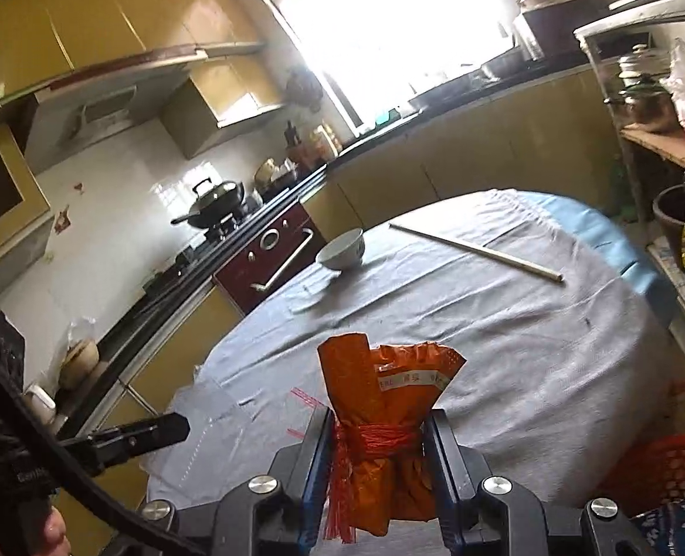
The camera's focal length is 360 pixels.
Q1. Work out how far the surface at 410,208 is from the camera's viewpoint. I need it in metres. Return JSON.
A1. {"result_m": 1.74}

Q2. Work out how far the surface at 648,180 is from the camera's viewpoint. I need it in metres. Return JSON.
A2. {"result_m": 0.79}

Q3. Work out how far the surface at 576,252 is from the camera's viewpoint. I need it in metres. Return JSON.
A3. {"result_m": 0.36}

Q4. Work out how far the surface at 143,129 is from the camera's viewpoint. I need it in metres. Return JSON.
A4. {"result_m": 1.59}

